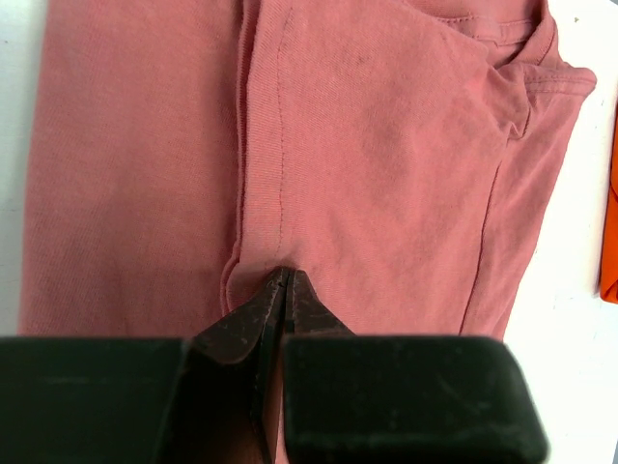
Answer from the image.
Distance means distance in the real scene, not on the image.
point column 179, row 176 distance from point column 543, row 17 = 22.3 cm
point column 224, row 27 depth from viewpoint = 11.8 cm
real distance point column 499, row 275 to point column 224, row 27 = 20.8 cm
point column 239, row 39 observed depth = 11.9 cm
